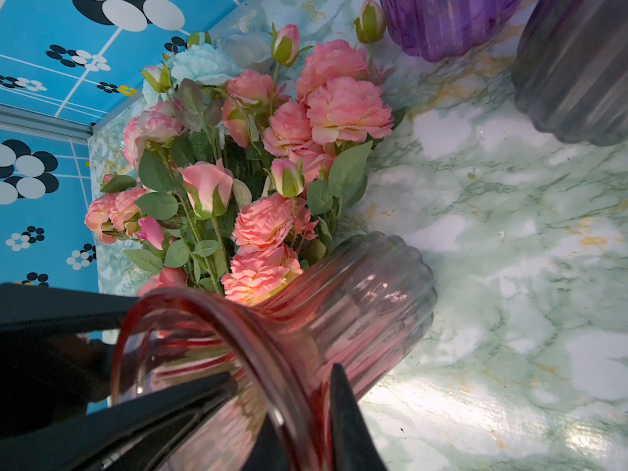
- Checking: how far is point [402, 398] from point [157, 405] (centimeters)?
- Close to 24.8 cm.
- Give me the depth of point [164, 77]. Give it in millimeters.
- Maybe 322 mm.
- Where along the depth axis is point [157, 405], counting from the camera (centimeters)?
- Somewhere near 8.0 cm.
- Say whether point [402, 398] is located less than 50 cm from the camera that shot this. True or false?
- true
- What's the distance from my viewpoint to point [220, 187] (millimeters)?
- I'd estimate 276 mm.
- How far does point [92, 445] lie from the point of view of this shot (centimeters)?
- The camera is 6.9 cm from point [92, 445].
